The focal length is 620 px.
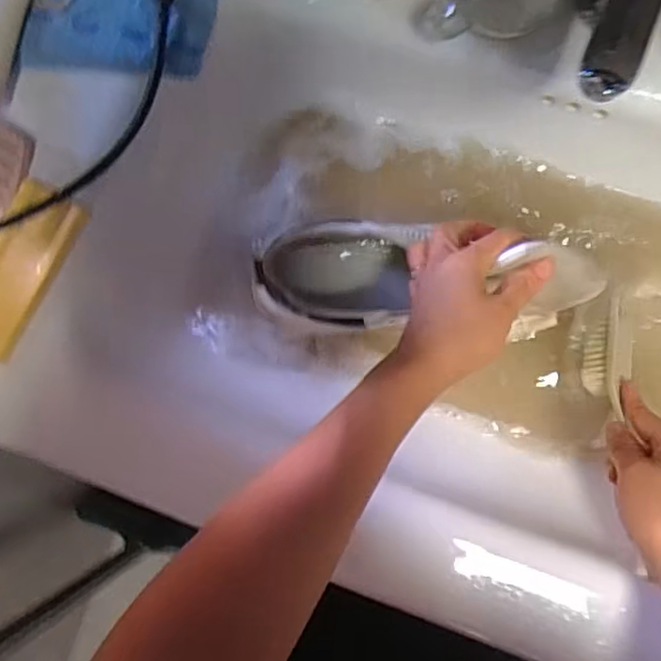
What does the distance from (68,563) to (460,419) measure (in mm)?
946

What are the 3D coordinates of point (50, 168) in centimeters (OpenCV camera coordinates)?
(-22.2, -12.9, 49.5)

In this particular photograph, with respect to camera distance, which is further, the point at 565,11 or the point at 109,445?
the point at 109,445

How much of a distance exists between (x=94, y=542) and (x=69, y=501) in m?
0.106

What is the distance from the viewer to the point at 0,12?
0.454 metres

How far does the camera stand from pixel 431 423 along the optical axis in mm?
520

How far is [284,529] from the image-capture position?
0.298 meters

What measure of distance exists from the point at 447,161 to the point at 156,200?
0.810 feet

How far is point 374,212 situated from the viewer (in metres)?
0.545

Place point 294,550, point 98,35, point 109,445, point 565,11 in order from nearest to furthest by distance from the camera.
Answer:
point 294,550 → point 565,11 → point 98,35 → point 109,445

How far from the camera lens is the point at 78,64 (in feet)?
1.538

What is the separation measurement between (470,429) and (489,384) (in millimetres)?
41

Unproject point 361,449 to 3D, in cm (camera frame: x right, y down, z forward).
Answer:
(1.7, 6.3, 32.9)

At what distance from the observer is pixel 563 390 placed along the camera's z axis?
509 mm

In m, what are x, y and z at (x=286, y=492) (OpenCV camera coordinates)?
(-0.021, 0.079, 0.304)

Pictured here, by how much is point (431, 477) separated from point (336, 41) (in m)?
0.365

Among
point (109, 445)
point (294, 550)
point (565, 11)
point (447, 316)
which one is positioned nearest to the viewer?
point (294, 550)

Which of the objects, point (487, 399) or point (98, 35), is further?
point (487, 399)

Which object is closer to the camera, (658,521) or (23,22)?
(658,521)

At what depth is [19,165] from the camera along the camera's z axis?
19.05 inches

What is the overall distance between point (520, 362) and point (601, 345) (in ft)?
0.216

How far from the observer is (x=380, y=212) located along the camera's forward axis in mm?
545

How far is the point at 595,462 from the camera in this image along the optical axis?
491 millimetres
